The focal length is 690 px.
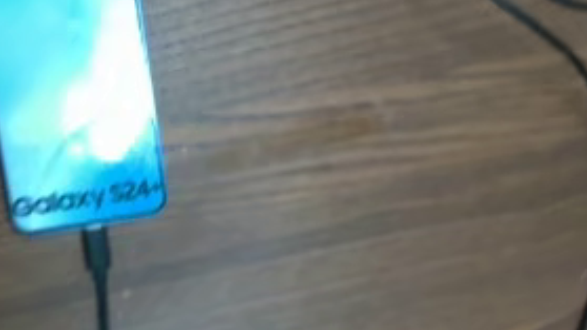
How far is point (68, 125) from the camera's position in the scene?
32.4 cm

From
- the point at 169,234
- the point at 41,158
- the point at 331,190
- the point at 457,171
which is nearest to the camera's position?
the point at 41,158

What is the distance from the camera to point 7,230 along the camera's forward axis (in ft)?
1.07

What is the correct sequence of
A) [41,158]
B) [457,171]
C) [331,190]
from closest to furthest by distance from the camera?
1. [41,158]
2. [331,190]
3. [457,171]

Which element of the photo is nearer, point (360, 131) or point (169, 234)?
point (169, 234)

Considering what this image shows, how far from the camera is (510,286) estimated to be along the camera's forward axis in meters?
0.42

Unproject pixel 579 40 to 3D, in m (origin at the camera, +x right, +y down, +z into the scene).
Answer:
(0.171, -0.073, 0.423)

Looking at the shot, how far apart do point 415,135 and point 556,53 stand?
104 mm

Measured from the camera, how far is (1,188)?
32.3cm

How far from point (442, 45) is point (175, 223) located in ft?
0.59

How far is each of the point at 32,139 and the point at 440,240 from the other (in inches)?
9.14

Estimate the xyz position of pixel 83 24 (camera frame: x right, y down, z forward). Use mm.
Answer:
(-98, -65, 323)

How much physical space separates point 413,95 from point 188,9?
0.13 metres

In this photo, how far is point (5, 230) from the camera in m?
0.33

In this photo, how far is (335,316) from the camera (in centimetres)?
38.5

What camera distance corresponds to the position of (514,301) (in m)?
0.42

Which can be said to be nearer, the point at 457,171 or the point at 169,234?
the point at 169,234

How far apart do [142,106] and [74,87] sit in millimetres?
32

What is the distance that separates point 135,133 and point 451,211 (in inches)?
7.40

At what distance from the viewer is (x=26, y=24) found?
316mm

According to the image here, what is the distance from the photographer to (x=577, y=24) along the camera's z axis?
422 millimetres

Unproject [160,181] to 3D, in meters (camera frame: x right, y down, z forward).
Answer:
(-0.066, 0.009, 0.339)

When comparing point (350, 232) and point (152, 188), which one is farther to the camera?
point (350, 232)
